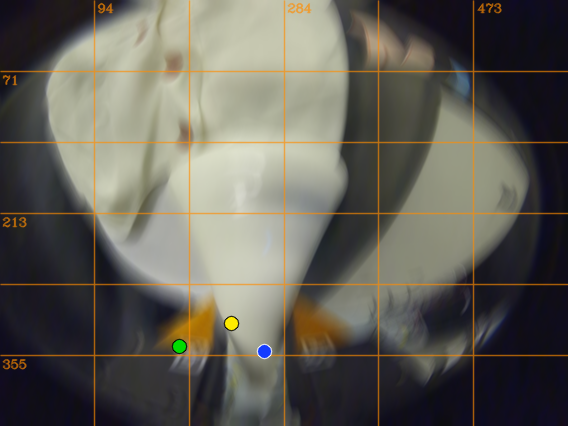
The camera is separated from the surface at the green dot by 6 cm.
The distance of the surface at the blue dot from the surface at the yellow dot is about 3 cm.
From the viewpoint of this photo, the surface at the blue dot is 8 cm away.
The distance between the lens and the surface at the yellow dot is 9 cm.
